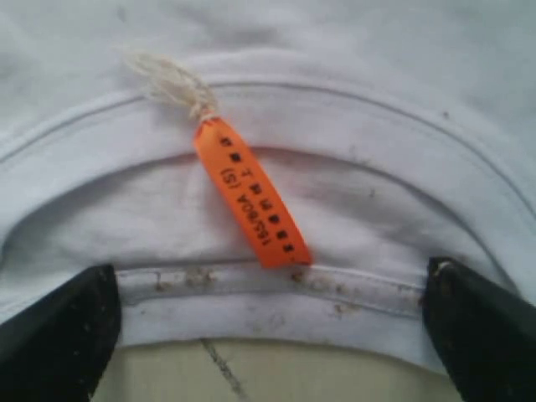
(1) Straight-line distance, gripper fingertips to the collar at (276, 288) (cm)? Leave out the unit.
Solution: 0.3
